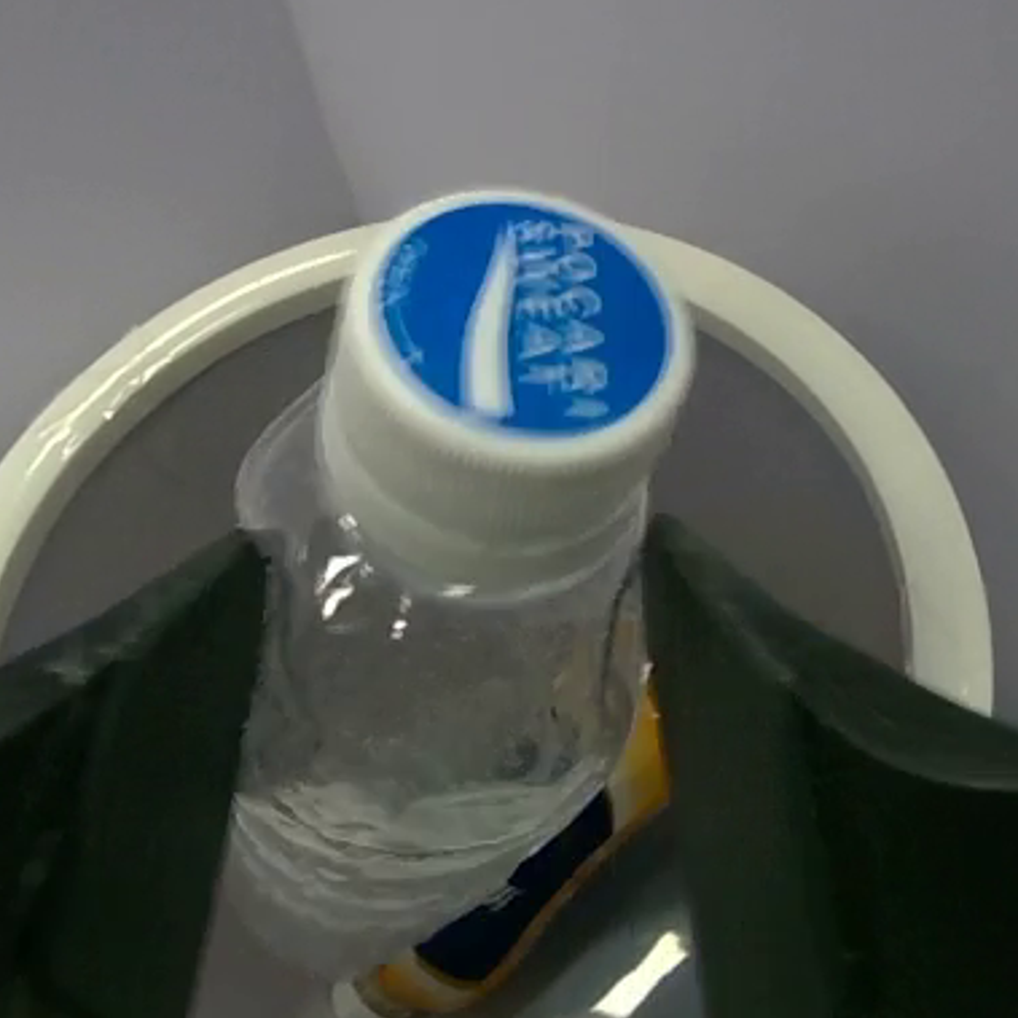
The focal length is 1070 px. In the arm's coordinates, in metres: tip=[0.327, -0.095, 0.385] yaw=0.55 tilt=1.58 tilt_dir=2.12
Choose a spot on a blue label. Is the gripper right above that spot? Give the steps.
Blue label: at (525, 318)
Where the gripper would land: (454, 550)
Offset right in the image ≈ 0.017 m
Offset up in the image ≈ -0.008 m, ignoring height (the point only appears above the landing spot because of the viewpoint)
Image right, in the arm's axes = (cos(yaw), sin(yaw)) = (cos(0.55), sin(0.55)) = (0.853, 0.523)
Image up, in the arm's axes = (-sin(yaw), cos(yaw)) = (-0.523, 0.853)
Move = offset right · image right + offset up · image up = 0.017 · (0.853, 0.523) + (-0.008) · (-0.523, 0.853) = (0.019, 0.002) m
Target = tip + move = (0.327, -0.095) + (0.019, 0.002) = (0.346, -0.093) m
Length of the move = √(0.019² + 0.002²) = 0.019 m
Lined up (within 0.02 m)? 0.019 < 0.02, so yes
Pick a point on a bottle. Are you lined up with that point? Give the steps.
Bottle: at (441, 506)
Where the gripper would land: (454, 550)
Offset right in the image ≈ 0.008 m
Offset up in the image ≈ -0.022 m, ignoring height (the point only appears above the landing spot because of the viewpoint)
Image right, in the arm's axes = (cos(yaw), sin(yaw)) = (cos(0.55), sin(0.55)) = (0.853, 0.523)
Image up, in the arm's axes = (-sin(yaw), cos(yaw)) = (-0.523, 0.853)
Move = offset right · image right + offset up · image up = 0.008 · (0.853, 0.523) + (-0.022) · (-0.523, 0.853) = (0.018, -0.015) m
Target = tip + move = (0.327, -0.095) + (0.018, -0.015) = (0.345, -0.110) m
Length of the move = √(0.018² + (-0.015)²) = 0.023 m
Lined up (within 0.02 m)? 0.023 ≥ 0.02, so no
